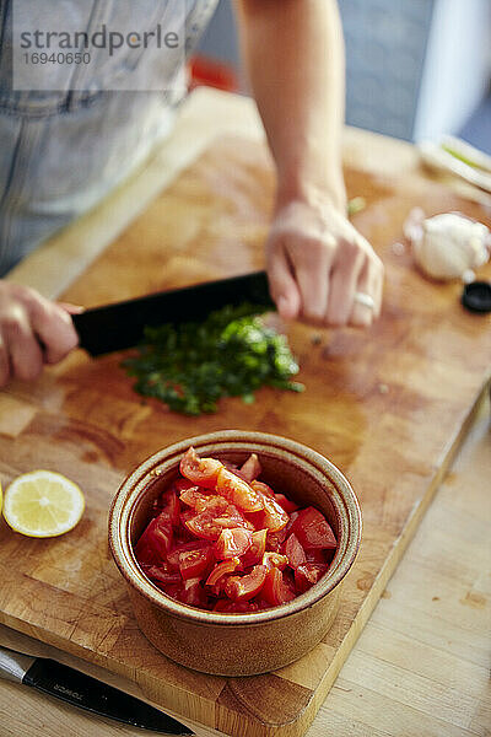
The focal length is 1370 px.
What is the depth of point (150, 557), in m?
0.875
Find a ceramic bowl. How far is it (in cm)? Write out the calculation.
Position in the image: (254, 627)
Endpoints: (190, 666), (289, 440)
Size in the image = sqrt((289 - 190)**2 + (666 - 440)**2) = 247 px
Real size ~ 15.4 cm
Distance from the camera = focal length * real size / size in the image = 1370 * 15.4 / 247 = 85.4 cm
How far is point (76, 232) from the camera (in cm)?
126.1
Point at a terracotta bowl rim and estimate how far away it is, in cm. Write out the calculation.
Position in the image: (231, 442)
Endpoints: (108, 528), (361, 523)
Size in the image = sqrt((361 - 108)**2 + (528 - 523)**2) = 253 px
Real size ~ 15.9 cm
Distance from the camera = focal length * real size / size in the image = 1370 * 15.9 / 253 = 86.1 cm
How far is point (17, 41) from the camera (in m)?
1.054
